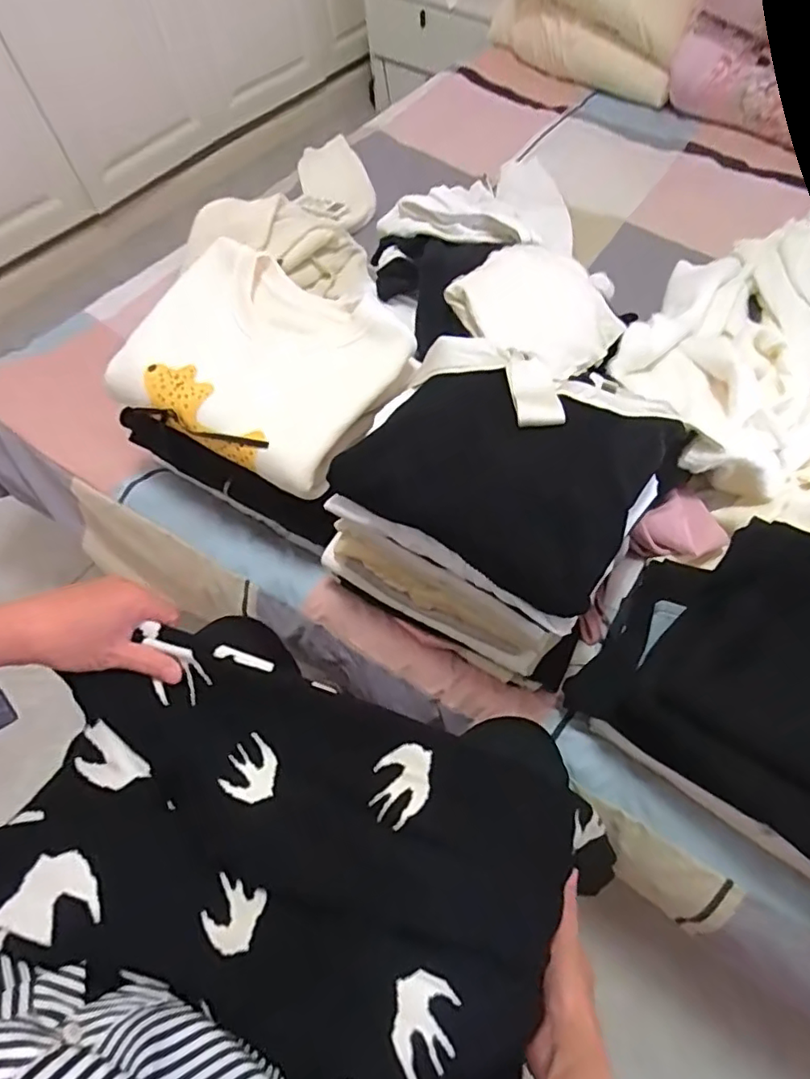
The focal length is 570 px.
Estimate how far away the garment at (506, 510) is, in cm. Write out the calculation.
Endpoints: (335, 457), (601, 581)
Actual size ≈ 27.1 cm
Size in the image = √((601 − 335)² + (581 − 457)²) = 293 px
Depth = focal length × actual size / size in the image = 570 × 27.1 / 293 = 52.7 cm
